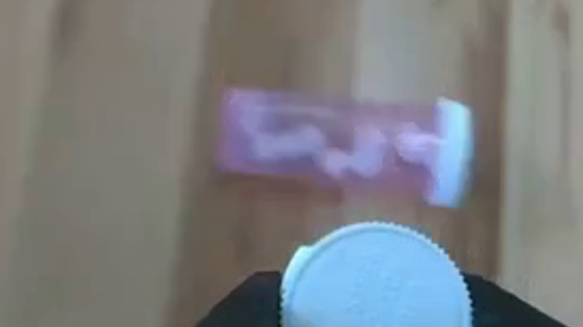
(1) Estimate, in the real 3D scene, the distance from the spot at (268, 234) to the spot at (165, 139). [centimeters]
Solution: 3.9
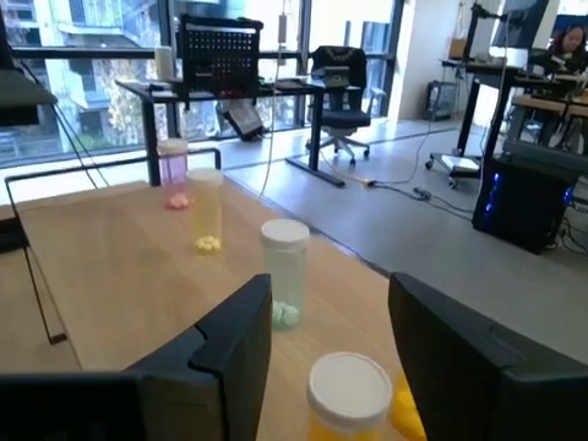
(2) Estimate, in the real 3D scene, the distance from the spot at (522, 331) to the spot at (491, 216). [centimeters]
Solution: 99.6
